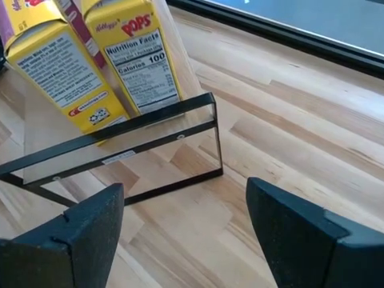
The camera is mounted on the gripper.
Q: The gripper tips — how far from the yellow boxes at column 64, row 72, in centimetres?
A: About 11.9 cm straight-line.
